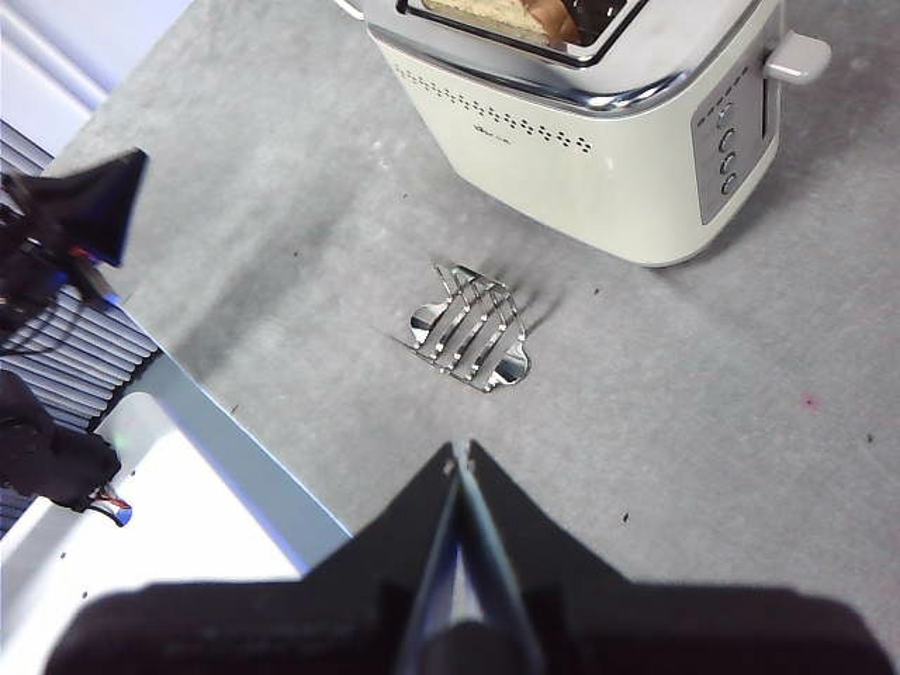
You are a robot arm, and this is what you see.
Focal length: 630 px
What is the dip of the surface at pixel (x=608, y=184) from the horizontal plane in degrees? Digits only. 90
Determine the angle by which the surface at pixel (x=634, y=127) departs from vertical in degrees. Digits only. 3
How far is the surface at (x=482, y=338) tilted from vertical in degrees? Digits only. 89
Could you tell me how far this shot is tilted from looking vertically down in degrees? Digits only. 33
